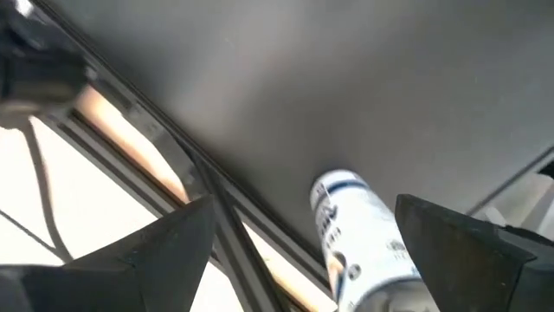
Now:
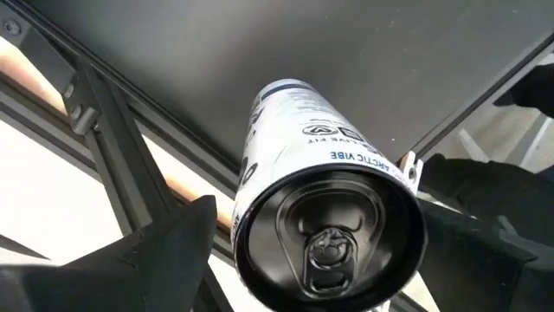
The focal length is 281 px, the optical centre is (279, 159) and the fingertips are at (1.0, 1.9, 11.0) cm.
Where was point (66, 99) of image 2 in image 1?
[186, 185]
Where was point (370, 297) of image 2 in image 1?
out of view
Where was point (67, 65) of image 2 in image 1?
[188, 159]
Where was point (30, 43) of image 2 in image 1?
[162, 140]
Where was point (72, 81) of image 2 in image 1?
[191, 172]
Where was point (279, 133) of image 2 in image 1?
[369, 242]
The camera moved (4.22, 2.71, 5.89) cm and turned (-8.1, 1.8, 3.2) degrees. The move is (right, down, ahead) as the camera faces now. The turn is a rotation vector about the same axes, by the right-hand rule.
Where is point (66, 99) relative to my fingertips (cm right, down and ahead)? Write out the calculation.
In image 1: (186, 185)
Lens distortion: small
Corrected for the turn = (186, 185) rotated by (8.1, -1.8, -3.2) degrees = (177, 151)
Shift in x = 177 - 66 = 111 px
Pixels from centre = 177 - 279 = -102 px
Depth = (focal length * move right - pixels from centre * move ahead) / shift = (281 * 4.22 - (-102) * 5.89) / 111 = (1185.82 - (-600.78)) / 111 = 1786.6 / 111 = 16.1 cm
Right of the camera ~ -12.4 cm
Down from the camera ~ -3.5 cm
Offset = (right, down, depth) - fingertips = (-12.4, -3.5, 16.1) - (1.0, 1.9, 11.0) = (-13.4, -5.4, 5.1) cm
Between the fingers? no
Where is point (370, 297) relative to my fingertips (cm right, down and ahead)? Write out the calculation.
In image 1: out of view, so can't triangulate
Estimated depth ~ 9.0 cm
Right of the camera = (x - centre x) * depth / focal length = (370 - 279) * 9.0 / 281 = 2.9 cm
Down from the camera = (y - centre y) * depth / focal length = (297 - 159) * 9.0 / 281 = 4.4 cm
Offset = (right, down, depth) - fingertips = (2.9, 4.4, 9.0) - (1.0, 1.9, 11.0) = (1.9, 2.5, -2.0) cm
Between the fingers? maybe
